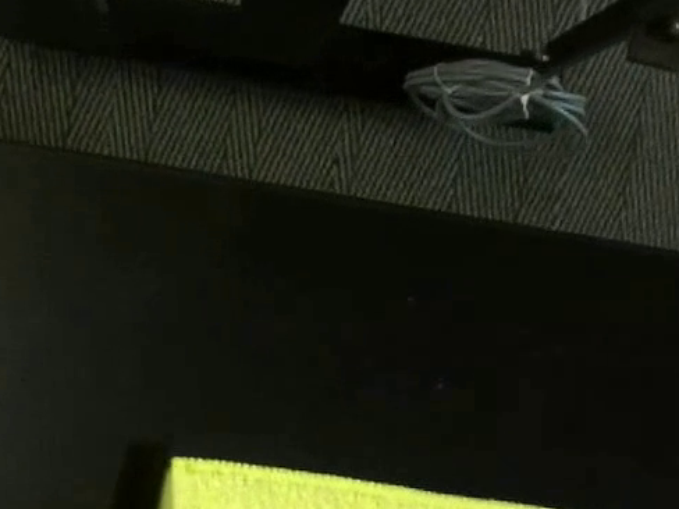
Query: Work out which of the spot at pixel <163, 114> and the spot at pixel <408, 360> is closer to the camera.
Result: spot at pixel <408, 360>
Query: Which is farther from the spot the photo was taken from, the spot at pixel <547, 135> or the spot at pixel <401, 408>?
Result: spot at pixel <547, 135>
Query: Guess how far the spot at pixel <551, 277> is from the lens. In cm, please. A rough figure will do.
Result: 42
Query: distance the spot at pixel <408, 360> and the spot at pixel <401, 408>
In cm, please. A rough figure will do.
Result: 2
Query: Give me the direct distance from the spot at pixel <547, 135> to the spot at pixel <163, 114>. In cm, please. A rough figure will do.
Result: 41
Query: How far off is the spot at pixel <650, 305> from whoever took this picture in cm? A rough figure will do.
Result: 43
